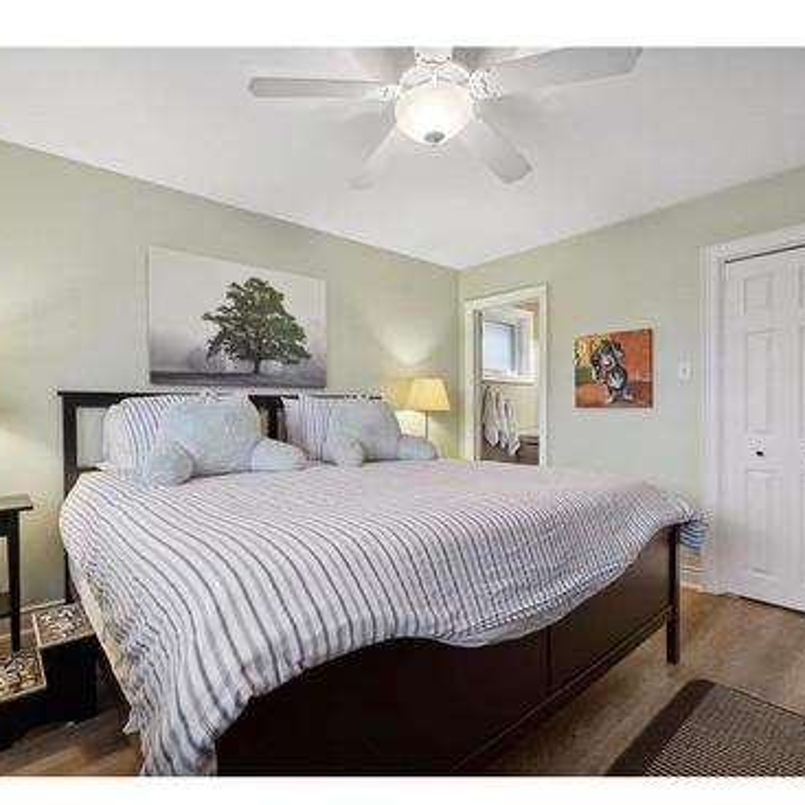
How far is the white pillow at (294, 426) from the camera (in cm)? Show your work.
Edge pixels: (297, 396), (295, 445)
Real span ≈ 29.0 cm
Span in the image = √((297 - 295)² + (445 - 396)²) = 49 px
Focal length ≈ 460 px
Distance = focal length · real span / span in the image = 460 · 29.0 / 49 = 272.2 cm
